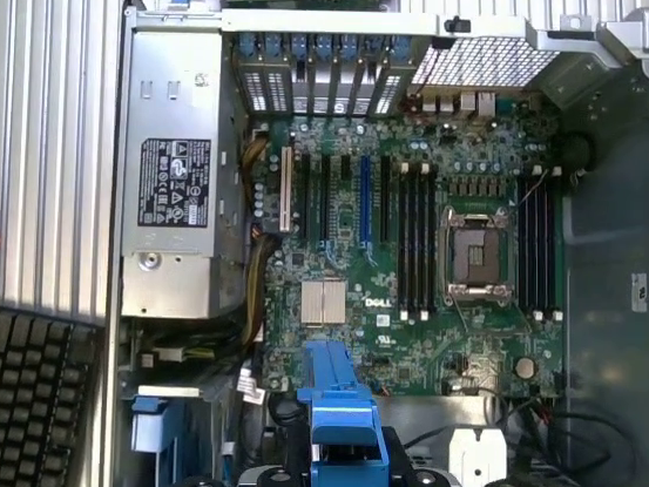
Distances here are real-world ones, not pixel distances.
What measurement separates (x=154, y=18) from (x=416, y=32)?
0.629 ft

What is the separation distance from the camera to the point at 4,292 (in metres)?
0.481

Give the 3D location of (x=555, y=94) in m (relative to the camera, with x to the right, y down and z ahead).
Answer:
(0.215, -0.138, 0.441)

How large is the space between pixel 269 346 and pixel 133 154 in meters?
0.233

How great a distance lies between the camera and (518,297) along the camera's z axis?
1.571ft

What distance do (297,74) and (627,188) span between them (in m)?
0.293

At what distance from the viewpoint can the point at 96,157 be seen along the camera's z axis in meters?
0.495

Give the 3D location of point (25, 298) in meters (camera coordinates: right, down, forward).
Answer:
(-0.323, 0.059, 0.479)

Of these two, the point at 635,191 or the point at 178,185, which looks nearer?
the point at 178,185

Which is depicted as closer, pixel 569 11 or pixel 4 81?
pixel 4 81

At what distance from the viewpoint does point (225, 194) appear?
0.367 m

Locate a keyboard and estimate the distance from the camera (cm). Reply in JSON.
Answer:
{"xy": [6, 428], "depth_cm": 43.7}

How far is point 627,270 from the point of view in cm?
39.1

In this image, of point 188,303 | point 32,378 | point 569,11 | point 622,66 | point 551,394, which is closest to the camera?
point 188,303

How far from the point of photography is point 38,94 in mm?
497

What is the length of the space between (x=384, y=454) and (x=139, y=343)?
0.289 m

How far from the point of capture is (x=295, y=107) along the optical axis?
0.472 m

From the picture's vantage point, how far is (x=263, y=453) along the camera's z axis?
0.451 meters
